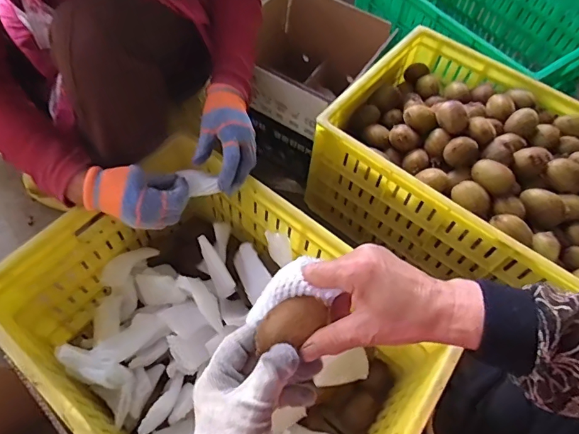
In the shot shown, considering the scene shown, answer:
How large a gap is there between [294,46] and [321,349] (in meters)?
0.84

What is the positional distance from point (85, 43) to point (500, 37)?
1092mm

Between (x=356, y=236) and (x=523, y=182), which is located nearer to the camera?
(x=523, y=182)

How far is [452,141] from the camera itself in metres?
0.67

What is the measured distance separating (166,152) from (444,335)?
48.3cm

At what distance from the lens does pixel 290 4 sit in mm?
915

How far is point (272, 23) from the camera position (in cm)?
97.5

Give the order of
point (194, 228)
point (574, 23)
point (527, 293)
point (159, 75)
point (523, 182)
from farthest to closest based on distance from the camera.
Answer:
point (574, 23) > point (194, 228) > point (523, 182) > point (159, 75) > point (527, 293)

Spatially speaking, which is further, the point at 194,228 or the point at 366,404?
the point at 194,228

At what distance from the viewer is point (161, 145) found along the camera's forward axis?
652mm

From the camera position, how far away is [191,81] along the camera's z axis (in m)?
0.62

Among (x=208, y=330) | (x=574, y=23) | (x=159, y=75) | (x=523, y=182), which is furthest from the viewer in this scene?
(x=574, y=23)

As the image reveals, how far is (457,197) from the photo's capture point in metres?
0.65

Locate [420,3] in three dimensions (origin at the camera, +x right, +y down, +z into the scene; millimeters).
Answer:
(277, -453, 879)

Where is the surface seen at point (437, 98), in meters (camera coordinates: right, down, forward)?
(0.282, -0.227, 0.808)

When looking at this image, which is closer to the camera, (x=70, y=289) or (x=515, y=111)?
(x=70, y=289)

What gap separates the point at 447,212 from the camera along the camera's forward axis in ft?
2.06

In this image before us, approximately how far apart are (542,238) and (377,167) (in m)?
0.25

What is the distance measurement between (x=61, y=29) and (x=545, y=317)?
523 millimetres

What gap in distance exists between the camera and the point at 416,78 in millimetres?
862

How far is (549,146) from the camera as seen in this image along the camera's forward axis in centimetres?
72.8

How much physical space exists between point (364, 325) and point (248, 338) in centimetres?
10.1

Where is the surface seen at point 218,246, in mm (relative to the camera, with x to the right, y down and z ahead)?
(-115, 46, 706)
